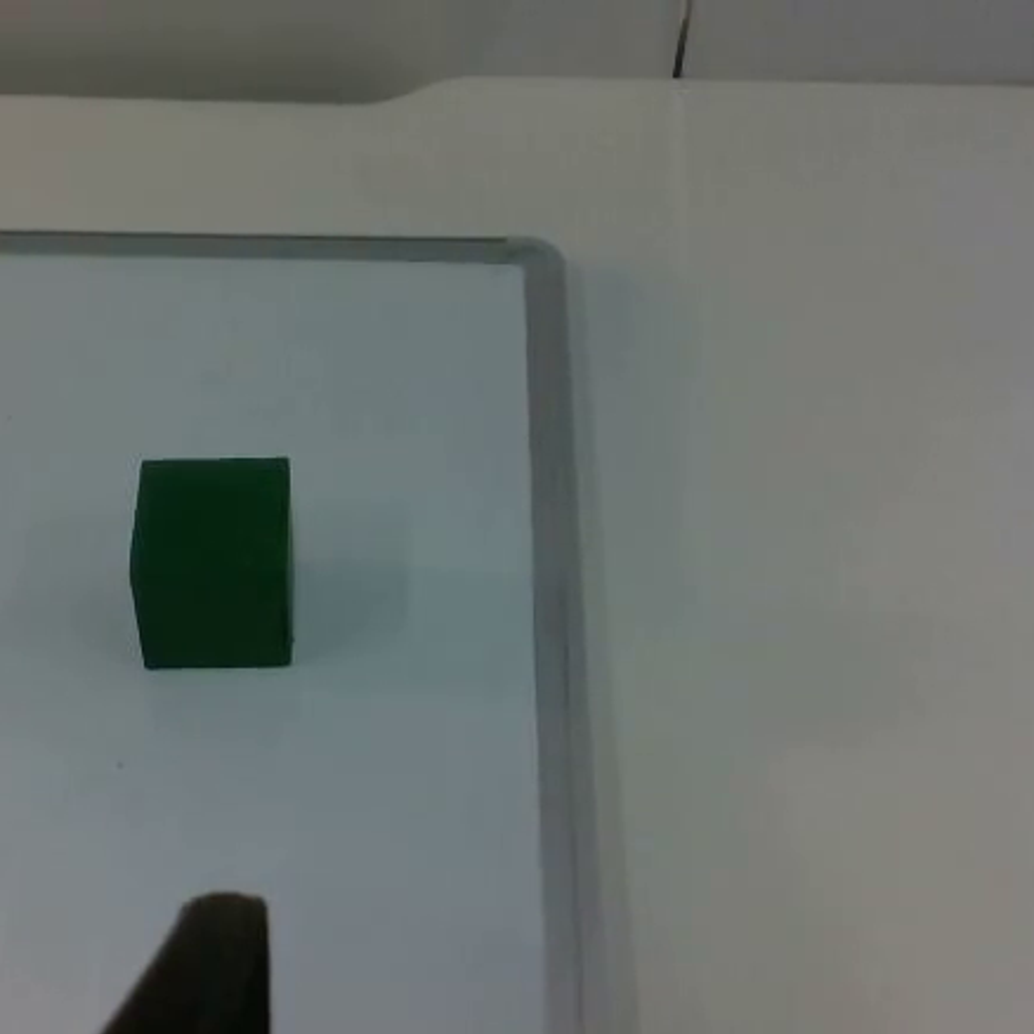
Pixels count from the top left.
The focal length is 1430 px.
The green cube — how wide is it in reality, in cm? 4.9
Estimate depth: the green cube. (Unit: cm) 43.5
